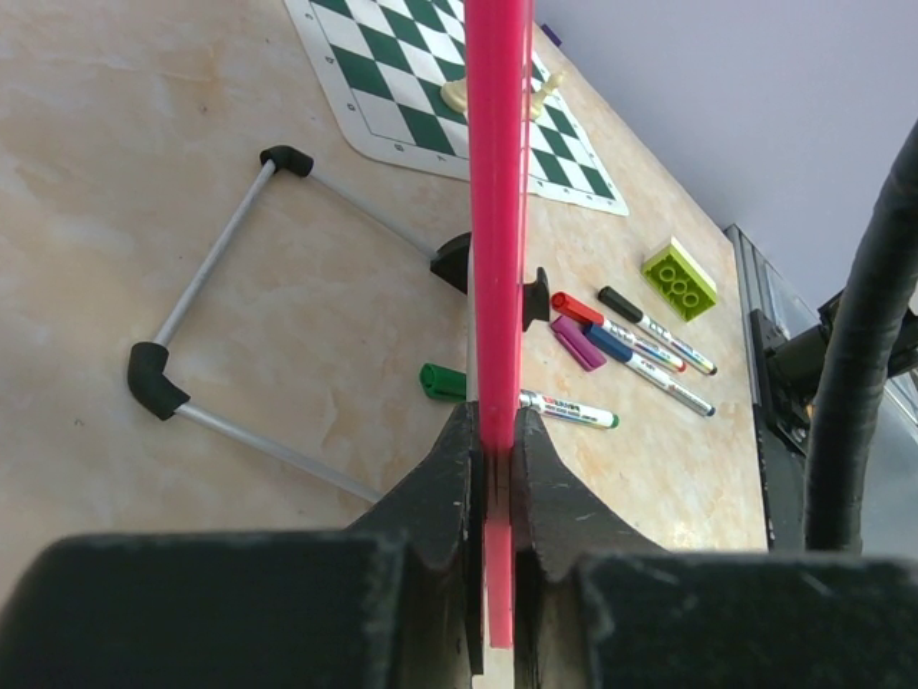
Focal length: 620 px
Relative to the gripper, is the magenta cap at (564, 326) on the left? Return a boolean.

false

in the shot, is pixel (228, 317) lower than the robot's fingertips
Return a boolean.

false

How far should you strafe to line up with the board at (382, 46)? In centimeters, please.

left 8.1 cm

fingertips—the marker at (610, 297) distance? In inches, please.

12.7 in

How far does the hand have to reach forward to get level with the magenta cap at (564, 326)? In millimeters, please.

181 mm

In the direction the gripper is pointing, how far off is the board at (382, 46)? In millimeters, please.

354 mm

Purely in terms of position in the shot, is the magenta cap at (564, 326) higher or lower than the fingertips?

higher

